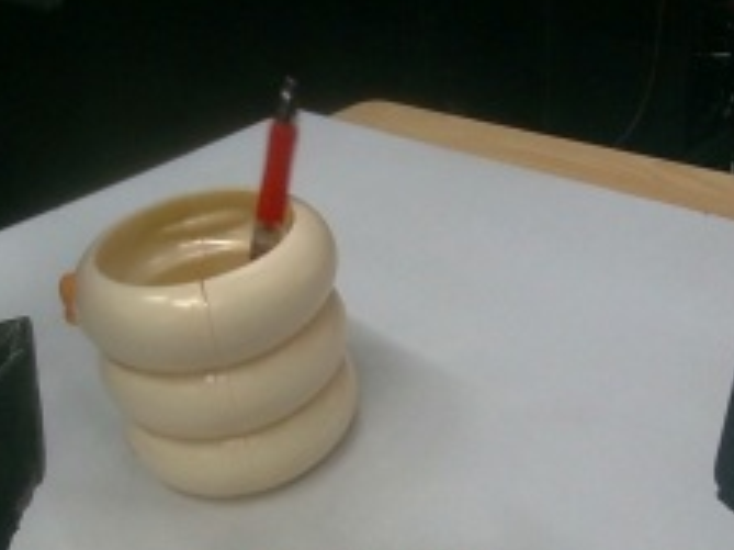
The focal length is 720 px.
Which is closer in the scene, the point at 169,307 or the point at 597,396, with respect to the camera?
the point at 169,307

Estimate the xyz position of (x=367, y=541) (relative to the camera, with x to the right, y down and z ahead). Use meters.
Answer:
(0.000, 0.098, 0.259)

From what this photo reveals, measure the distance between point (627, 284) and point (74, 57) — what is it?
87.4 centimetres

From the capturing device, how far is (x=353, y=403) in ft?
0.992

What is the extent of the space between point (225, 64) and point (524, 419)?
1023 millimetres

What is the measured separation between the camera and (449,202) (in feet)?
1.600

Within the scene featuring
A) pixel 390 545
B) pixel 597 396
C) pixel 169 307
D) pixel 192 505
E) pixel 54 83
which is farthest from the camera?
pixel 54 83

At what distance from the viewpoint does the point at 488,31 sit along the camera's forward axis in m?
1.627

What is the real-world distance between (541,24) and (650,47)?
224 millimetres

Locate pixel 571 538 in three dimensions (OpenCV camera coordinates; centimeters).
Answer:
(7.1, 9.3, 25.3)

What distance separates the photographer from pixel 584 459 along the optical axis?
0.283 m

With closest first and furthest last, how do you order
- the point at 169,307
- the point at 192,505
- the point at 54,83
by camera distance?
the point at 169,307 < the point at 192,505 < the point at 54,83

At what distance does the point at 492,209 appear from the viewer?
1.545 feet

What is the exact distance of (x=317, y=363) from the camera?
267 millimetres

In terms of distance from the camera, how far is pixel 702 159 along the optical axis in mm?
1744

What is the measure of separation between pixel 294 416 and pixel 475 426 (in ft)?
0.269

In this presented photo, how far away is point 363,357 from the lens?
0.354 m

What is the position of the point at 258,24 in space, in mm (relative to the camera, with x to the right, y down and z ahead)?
(-188, -426, 1229)

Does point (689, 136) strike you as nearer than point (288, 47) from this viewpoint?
No

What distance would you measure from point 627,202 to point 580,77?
3.988 feet

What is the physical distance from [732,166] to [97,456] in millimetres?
1859

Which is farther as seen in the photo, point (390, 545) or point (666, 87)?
point (666, 87)

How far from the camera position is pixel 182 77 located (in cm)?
113.0
